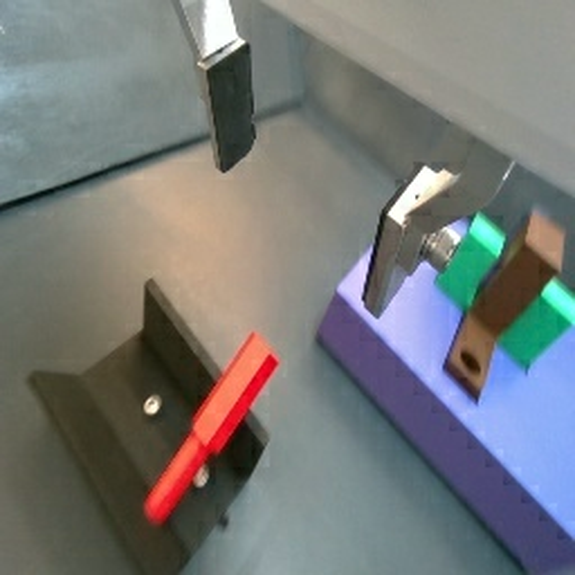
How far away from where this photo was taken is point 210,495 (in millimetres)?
229

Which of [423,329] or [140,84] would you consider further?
[140,84]

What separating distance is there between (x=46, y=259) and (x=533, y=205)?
21.70 inches

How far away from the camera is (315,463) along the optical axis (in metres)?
0.271

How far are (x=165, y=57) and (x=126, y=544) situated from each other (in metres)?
0.382

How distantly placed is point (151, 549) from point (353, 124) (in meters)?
0.520

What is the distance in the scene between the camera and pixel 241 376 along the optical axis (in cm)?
20.3

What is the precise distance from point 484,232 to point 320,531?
9.54 inches

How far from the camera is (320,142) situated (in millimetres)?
540

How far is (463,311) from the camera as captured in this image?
0.340 meters

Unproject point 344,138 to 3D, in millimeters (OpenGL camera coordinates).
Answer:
(105, 185, -577)

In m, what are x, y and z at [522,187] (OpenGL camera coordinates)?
(0.316, 0.098, -0.454)

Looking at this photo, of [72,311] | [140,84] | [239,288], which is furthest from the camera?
[140,84]

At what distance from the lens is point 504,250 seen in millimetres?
326

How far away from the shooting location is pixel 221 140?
0.157 meters

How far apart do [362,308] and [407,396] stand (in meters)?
0.066

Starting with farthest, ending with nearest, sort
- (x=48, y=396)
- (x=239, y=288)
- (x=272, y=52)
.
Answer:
(x=272, y=52)
(x=239, y=288)
(x=48, y=396)

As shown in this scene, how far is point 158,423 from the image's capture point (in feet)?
0.792

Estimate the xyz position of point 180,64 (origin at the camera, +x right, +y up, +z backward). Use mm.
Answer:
(-121, 202, -420)

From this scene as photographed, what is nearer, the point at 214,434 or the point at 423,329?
the point at 214,434

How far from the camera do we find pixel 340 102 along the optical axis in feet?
1.853

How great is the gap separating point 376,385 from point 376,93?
0.368m
